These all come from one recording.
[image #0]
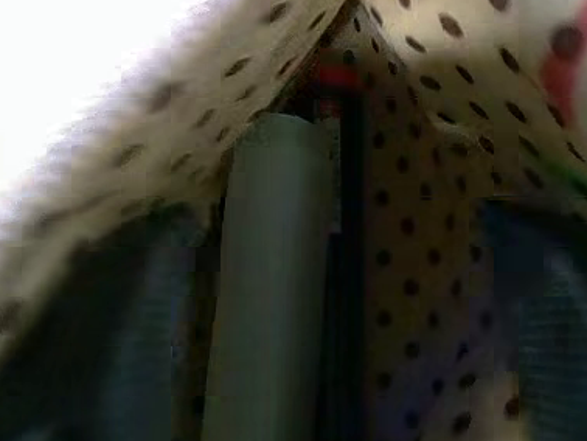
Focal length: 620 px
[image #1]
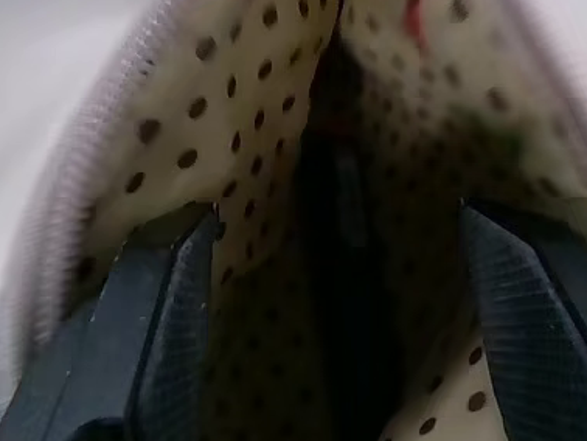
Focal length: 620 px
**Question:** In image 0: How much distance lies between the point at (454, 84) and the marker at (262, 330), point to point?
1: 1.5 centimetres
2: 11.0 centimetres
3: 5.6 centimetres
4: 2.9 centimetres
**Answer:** 3

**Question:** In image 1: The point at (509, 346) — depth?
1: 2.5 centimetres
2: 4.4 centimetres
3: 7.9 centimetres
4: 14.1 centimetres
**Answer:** 3

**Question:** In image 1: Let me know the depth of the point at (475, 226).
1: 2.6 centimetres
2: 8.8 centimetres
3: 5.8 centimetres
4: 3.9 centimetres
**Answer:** 2

